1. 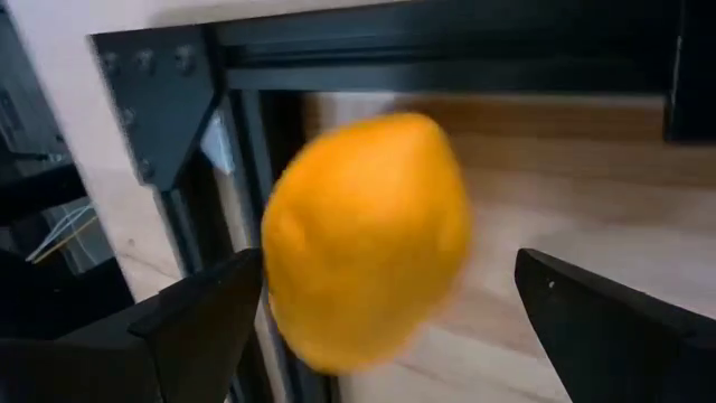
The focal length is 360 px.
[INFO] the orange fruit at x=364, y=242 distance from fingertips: 3.1 centimeters
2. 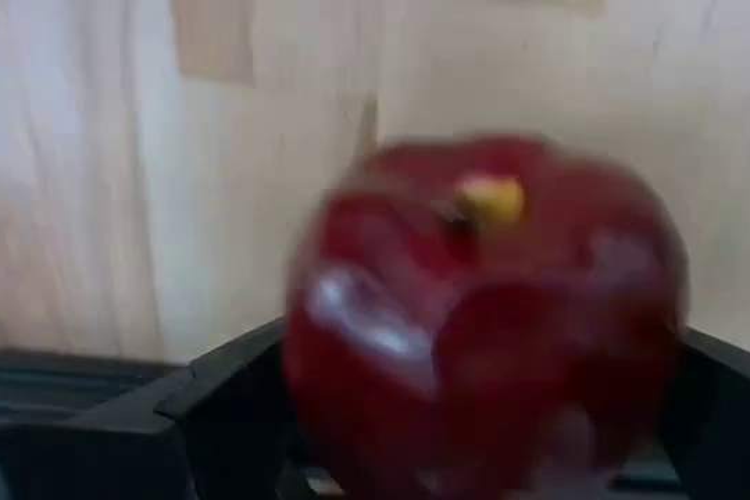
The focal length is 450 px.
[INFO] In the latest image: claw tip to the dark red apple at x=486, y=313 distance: 4.7 centimeters
